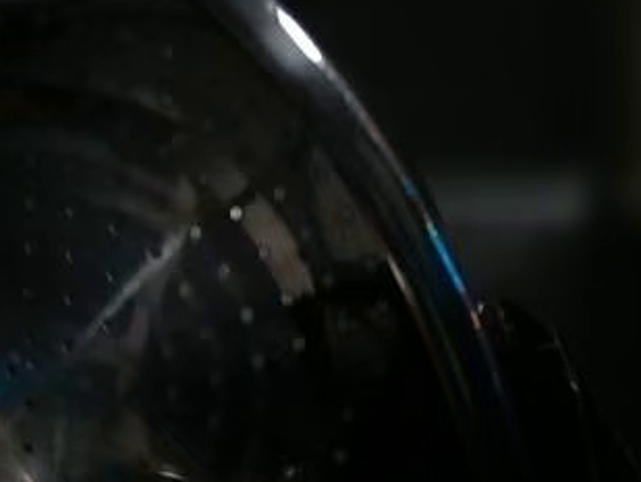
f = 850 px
> What's the z-distance of pixel (69, 208) from the camera?
Close to 12.6 cm.
> How far is pixel (115, 125) away from pixel (100, 167)?
It comes to 0.7 cm.
> what is distance between pixel (69, 208) and pixel (264, 399)
roughly 3.9 cm
> distance pixel (77, 412) and pixel (113, 204)
My estimate is 3.4 cm.
